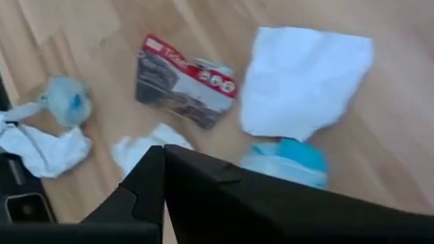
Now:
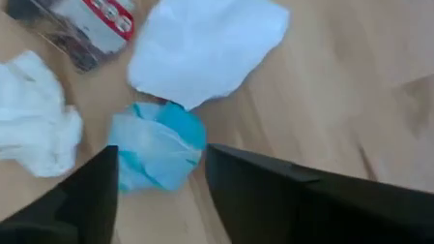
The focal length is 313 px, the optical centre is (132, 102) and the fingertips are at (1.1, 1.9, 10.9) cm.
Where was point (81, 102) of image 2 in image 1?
[209, 153]
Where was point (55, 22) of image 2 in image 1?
[176, 99]
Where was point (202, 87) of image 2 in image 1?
[307, 119]
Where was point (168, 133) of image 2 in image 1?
[290, 163]
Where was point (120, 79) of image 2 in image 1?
[236, 129]
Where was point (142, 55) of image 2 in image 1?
[249, 106]
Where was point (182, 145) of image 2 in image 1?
[306, 171]
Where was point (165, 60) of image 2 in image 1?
[269, 105]
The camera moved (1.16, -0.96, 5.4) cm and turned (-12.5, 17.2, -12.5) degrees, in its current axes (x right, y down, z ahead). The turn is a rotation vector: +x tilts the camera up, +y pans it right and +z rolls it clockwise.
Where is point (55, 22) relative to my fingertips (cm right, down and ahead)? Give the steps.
In image 1: (176, 99)
Lens distortion: small
Corrected for the turn = (176, 99) rotated by (12.5, -17.2, 12.5) degrees = (89, 29)
Disparity in x = 89 - 55 = 34 px
Pixels from centre = 89 - 132 = -43 px
Depth = (focal length · move right - pixels from centre · move ahead) / disparity = (313 · 1.16 - (-43) · 5.4) / 34 = (363.08 - (-232.2)) / 34 = 595.28 / 34 = 17.5 cm
Right of the camera = (x - centre x) · depth / focal length = (55 - 132) · 17.5 / 313 = -4.3 cm
Down from the camera = (y - centre y) · depth / focal length = (22 - 102) · 17.5 / 313 = -4.5 cm
Offset = (right, down, depth) - fingertips = (-4.3, -4.5, 17.5) - (1.1, 1.9, 10.9) = (-5.4, -6.4, 6.6) cm
Between the fingers? no
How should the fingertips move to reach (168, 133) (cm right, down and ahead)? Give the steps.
In image 1: (290, 163)
Lens distortion: small
Corrected for the turn = (290, 163) rotated by (12.5, -17.2, 12.5) degrees = (175, 111)
Disparity in y = 111 - 133 = -22 px
Pixels from centre = 111 - 102 = 9 px
Depth = (focal length · move down - pixels from centre · move ahead) / disparity = (313 · (-0.96) - 9 · 5.4) / (-22) = (-300.48 - 48.6) / (-22) = -349.08 / (-22) = 15.9 cm
Right of the camera = (x - centre x) · depth / focal length = (168 - 132) · 15.9 / 313 = 1.8 cm
Down from the camera = (y - centre y) · depth / focal length = (133 - 102) · 15.9 / 313 = 1.6 cm
Offset = (right, down, depth) - fingertips = (1.8, 1.6, 15.9) - (1.1, 1.9, 10.9) = (0.7, -0.3, 5.0) cm
Between the fingers? no
